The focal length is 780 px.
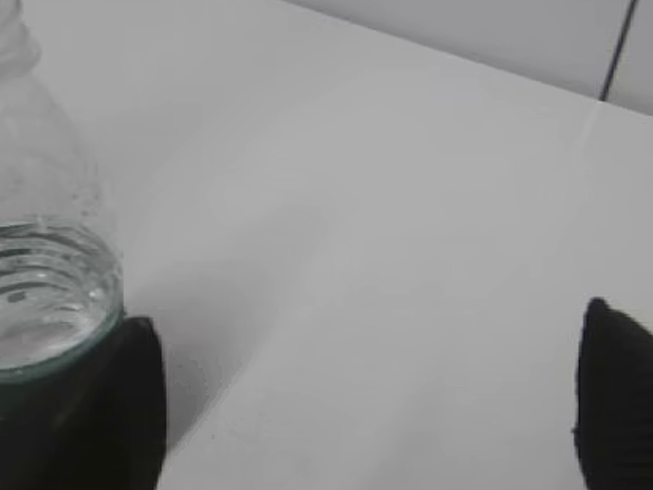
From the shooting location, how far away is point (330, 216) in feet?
1.324

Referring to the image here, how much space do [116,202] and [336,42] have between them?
0.230m

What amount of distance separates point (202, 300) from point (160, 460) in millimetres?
233

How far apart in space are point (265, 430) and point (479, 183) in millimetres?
203

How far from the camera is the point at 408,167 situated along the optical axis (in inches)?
17.45

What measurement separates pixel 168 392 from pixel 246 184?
0.140m

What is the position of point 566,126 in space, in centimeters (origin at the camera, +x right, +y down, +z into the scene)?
(15.6, -7.7, 49.3)

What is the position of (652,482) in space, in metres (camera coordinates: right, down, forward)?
(0.039, 0.029, 0.094)

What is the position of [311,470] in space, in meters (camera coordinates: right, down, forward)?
(-0.005, 0.081, 0.289)

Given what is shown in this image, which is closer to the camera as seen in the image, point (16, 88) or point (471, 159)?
point (16, 88)

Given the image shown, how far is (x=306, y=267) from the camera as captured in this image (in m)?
0.373

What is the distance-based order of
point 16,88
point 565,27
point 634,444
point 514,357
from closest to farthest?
point 634,444 → point 16,88 → point 514,357 → point 565,27

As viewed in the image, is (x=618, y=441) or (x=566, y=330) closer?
(x=618, y=441)

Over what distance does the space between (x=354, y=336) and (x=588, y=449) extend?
0.742ft

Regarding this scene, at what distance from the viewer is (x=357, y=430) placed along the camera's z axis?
11.94 inches

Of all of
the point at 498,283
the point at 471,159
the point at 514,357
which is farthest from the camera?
the point at 471,159

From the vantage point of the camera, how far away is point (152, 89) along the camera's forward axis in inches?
19.16

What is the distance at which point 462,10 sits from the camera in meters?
0.538

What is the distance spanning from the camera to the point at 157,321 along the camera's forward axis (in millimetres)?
340

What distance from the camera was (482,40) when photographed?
54.4 cm

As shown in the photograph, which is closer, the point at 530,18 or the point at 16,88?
the point at 16,88

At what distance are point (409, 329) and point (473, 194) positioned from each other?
4.49 inches

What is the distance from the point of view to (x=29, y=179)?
0.211m
